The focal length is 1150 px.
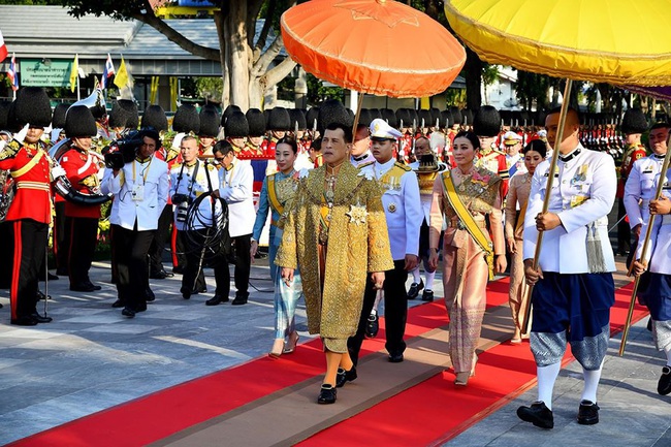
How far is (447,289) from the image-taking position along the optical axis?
830 centimetres

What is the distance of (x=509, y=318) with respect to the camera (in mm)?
11039

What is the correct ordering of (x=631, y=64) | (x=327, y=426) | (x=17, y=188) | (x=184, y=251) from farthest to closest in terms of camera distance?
(x=184, y=251), (x=17, y=188), (x=327, y=426), (x=631, y=64)

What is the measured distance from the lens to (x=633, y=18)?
5.84 metres

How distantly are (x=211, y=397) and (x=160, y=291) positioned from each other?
5414 mm

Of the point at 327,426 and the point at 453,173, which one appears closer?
the point at 327,426

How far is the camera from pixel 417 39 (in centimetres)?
743

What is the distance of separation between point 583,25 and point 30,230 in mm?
6078

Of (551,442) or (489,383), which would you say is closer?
(551,442)

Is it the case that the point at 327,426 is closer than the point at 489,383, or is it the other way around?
the point at 327,426

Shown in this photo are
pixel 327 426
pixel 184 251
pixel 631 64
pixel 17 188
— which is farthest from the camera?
pixel 184 251

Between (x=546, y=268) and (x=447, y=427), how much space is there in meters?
1.13

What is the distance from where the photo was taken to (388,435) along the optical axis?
6.76 metres

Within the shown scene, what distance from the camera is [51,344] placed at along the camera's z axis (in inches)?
369

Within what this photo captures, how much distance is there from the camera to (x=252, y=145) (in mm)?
16078

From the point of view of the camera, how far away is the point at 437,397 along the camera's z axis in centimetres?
771

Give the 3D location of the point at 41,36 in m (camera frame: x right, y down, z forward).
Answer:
(-11.44, -7.28, 44.91)

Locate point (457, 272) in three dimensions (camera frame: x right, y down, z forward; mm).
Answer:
(874, 347, 8234)

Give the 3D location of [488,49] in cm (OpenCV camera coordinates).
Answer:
(78, -89, 588)

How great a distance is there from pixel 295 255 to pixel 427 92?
1.37 metres

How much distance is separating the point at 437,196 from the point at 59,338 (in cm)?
349

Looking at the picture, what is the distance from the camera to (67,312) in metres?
11.1

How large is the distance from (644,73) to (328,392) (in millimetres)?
2909
